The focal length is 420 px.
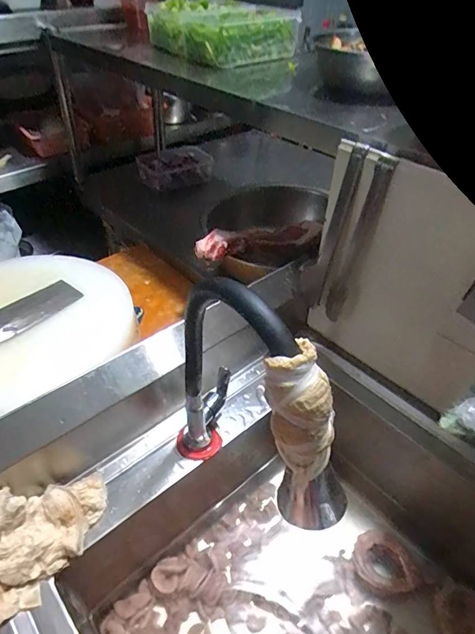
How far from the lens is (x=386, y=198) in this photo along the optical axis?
1.590ft

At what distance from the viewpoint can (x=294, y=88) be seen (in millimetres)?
677

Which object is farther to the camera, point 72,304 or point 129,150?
point 129,150

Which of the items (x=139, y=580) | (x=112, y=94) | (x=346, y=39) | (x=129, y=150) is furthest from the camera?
(x=129, y=150)

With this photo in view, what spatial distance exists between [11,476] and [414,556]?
0.541 metres

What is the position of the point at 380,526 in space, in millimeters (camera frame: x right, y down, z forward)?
(210, 308, 618)

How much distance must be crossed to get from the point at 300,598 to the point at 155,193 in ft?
3.084

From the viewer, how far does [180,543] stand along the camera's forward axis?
0.609m

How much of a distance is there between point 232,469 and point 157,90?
941 mm

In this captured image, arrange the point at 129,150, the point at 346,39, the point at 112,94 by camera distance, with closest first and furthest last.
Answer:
the point at 346,39 → the point at 112,94 → the point at 129,150

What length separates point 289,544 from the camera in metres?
0.618

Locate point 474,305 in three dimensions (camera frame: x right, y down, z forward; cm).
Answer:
(23.4, -1.1, 42.5)

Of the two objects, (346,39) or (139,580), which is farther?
(346,39)

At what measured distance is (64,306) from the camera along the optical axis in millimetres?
721

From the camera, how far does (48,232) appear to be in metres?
1.267

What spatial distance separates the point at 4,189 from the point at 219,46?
25.56 inches

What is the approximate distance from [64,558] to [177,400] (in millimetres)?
220

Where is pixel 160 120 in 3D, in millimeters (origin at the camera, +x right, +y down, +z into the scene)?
(-211, -538, 1167)

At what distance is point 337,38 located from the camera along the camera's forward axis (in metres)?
0.649

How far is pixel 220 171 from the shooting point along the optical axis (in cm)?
118.3

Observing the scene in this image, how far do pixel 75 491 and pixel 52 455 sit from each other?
0.166ft

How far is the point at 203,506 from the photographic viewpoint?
596 millimetres

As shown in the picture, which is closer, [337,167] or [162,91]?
[337,167]
